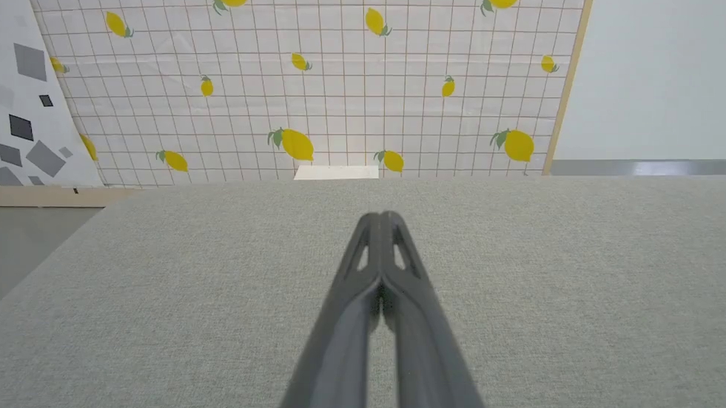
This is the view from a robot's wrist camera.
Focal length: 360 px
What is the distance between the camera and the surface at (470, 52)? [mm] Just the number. 825
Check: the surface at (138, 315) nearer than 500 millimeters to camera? yes
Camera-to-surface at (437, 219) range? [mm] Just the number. 367
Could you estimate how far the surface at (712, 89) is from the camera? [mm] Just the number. 1034
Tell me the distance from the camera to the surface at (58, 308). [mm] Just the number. 291
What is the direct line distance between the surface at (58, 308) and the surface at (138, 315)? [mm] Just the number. 79
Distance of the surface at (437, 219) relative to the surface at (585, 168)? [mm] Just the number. 1063
